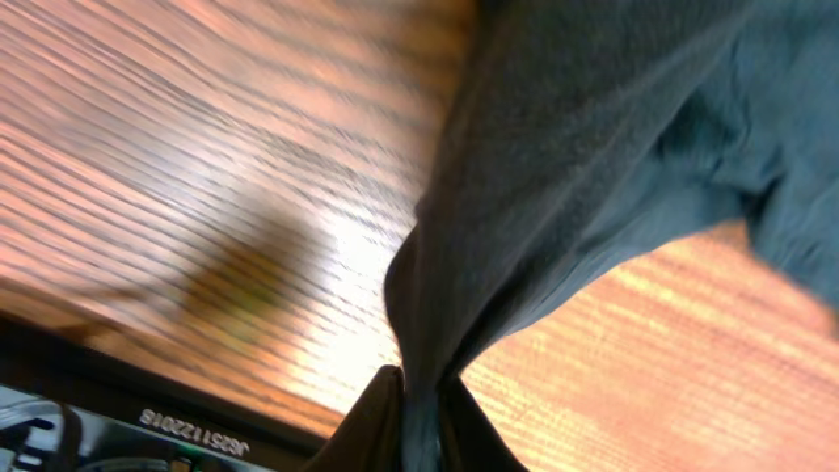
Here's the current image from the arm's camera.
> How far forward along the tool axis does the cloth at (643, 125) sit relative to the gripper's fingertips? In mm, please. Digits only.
81
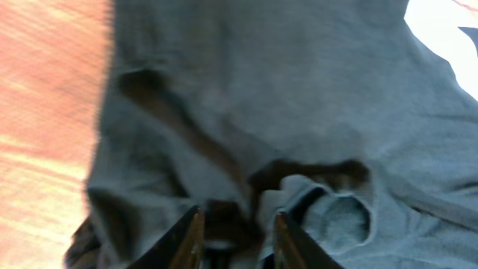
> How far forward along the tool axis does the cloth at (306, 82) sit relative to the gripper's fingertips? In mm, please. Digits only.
73
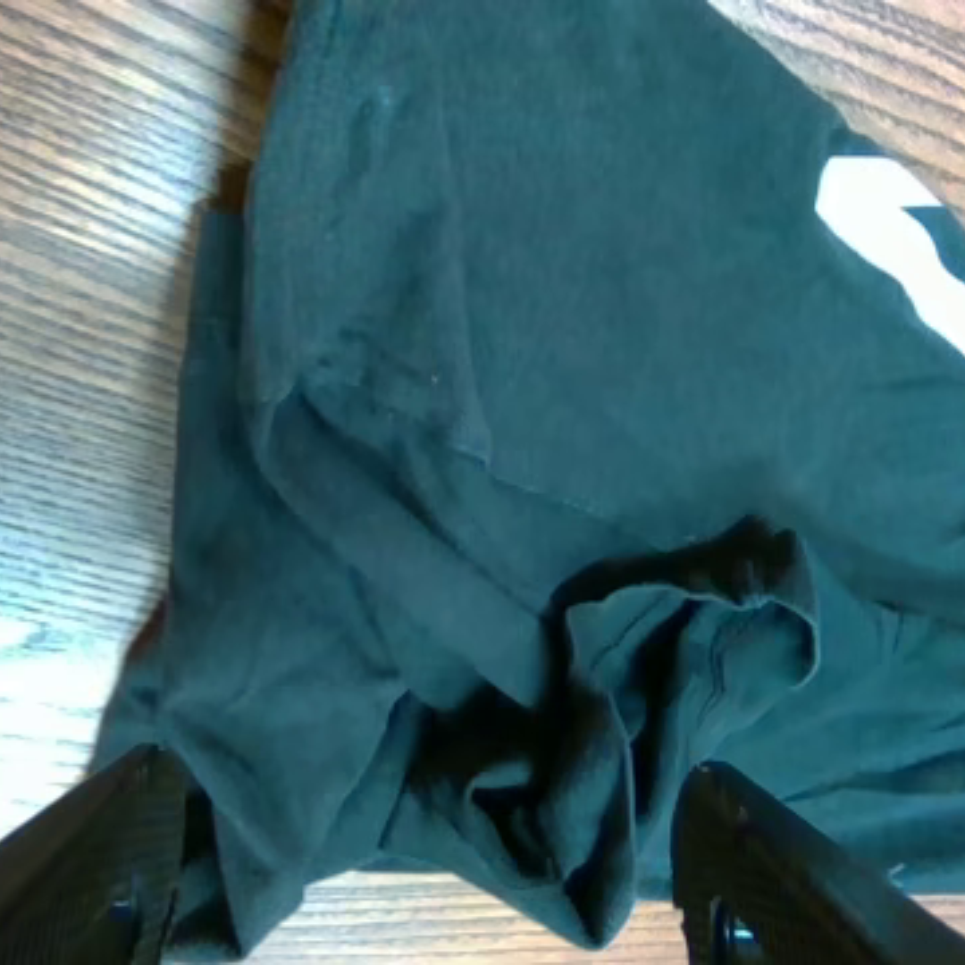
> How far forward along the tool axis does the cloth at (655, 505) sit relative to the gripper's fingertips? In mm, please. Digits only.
154
